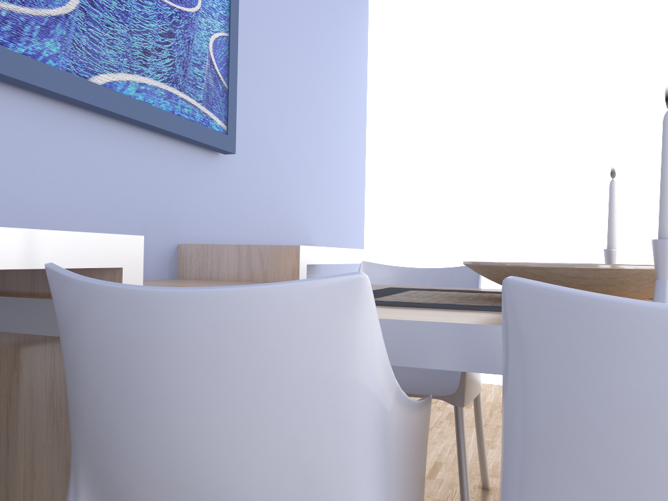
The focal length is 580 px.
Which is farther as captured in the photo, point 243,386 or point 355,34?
point 355,34

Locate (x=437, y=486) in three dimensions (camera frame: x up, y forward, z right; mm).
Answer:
(-835, 2044, 365)

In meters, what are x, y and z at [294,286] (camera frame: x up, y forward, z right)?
(-0.04, 0.60, -0.04)

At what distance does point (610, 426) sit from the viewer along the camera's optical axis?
1.65ft

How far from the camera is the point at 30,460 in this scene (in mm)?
1148

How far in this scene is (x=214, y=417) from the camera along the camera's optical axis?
2.05ft

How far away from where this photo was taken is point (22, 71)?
1.32 meters

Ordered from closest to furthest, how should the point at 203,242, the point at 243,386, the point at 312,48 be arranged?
the point at 243,386 < the point at 203,242 < the point at 312,48

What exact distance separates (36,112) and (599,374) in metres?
1.43

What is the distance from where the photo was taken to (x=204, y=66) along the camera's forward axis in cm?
202

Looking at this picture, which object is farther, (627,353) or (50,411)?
(50,411)

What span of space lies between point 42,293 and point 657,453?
3.54 ft

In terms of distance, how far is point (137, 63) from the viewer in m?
1.70

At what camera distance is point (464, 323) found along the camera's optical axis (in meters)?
0.81

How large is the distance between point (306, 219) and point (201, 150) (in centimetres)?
103

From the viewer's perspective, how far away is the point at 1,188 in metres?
1.36

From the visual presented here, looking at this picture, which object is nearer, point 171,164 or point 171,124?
point 171,124

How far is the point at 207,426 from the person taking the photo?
2.07 feet

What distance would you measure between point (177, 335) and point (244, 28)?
2081 mm

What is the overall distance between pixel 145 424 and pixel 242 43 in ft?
6.73

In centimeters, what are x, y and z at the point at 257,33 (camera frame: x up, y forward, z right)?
(95, 253, -34)

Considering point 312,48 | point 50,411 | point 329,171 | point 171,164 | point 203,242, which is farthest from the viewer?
point 329,171

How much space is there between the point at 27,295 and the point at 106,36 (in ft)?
2.63
